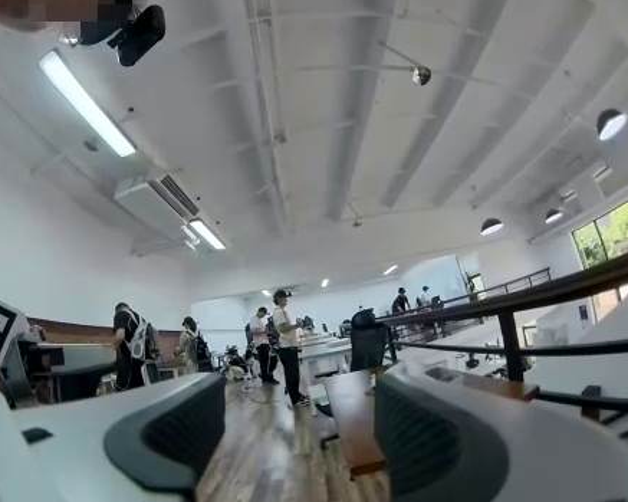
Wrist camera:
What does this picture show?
It shows a wide-angle view of a bright, white-walled indoor workspace with a wood-look floor, where several people stand among tables and equipment.
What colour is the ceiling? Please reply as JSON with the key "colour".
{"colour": "white"}
Please tell me the depth of the table near <349, 439> as seen from the camera. A rough figure will do.
Roughly 0.5m from the viewpoint.
the depth at pixel <326, 207>? A rough figure will do.
4.8m or so.
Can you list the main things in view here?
There are several people, backpacks, tables, an office chair, ceiling lights, a dark railing and windows.
